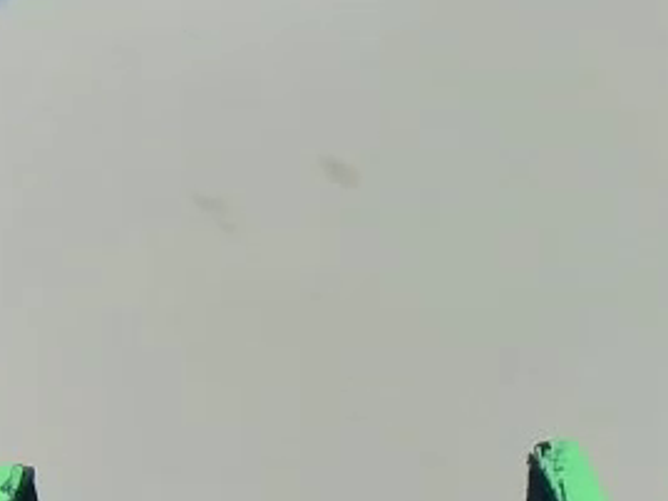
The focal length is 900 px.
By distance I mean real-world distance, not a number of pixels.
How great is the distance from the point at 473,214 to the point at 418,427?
0.091 m

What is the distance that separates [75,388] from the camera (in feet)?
1.269

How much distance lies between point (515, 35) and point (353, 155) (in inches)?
3.59

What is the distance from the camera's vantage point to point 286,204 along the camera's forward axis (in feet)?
1.283

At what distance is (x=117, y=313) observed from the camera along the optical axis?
1.288 feet

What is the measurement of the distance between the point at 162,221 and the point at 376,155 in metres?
0.100

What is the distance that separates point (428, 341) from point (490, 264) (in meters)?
0.041

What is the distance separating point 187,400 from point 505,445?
133 mm

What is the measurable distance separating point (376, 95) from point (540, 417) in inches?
6.19

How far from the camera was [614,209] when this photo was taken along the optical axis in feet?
1.193

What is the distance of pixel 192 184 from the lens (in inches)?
15.83

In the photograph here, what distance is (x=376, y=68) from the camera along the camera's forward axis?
0.400 meters

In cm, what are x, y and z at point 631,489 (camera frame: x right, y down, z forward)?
(11.6, 9.4, 33.2)

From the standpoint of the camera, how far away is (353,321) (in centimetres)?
37.2

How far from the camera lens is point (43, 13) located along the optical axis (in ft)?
1.455

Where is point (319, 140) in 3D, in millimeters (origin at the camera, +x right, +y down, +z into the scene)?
(-6, -49, 396)

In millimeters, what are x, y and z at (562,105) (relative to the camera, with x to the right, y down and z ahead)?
(99, -62, 380)

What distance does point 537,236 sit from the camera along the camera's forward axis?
0.367 m
